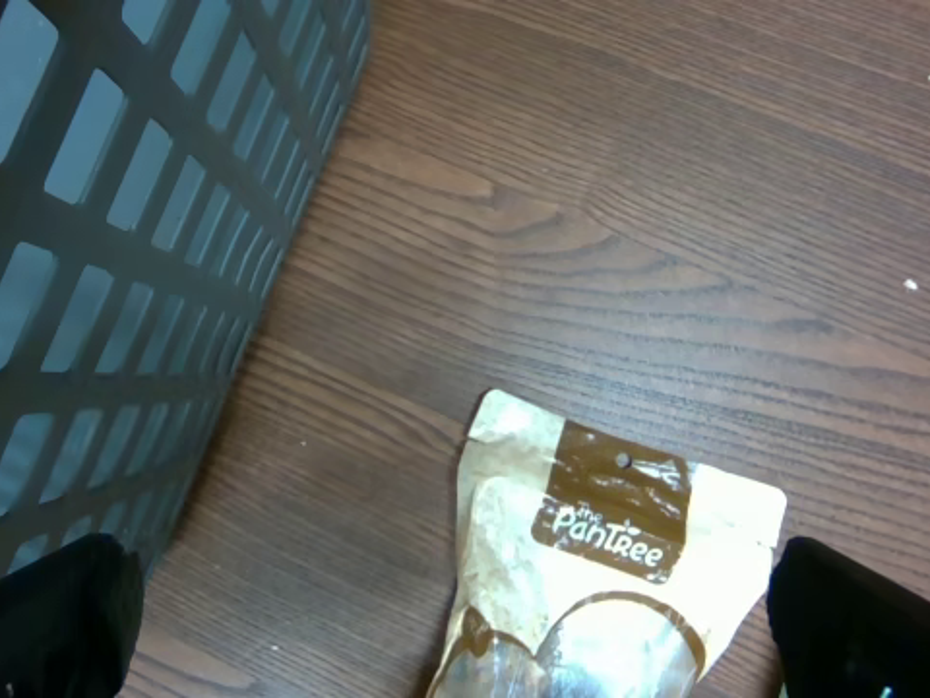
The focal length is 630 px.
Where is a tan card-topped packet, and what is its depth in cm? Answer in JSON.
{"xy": [619, 536], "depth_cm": 30.0}
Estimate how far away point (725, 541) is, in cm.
30.3
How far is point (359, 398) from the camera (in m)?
0.328
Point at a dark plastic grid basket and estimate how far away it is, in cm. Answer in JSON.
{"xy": [68, 158], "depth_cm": 12.9}
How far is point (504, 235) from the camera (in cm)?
33.1
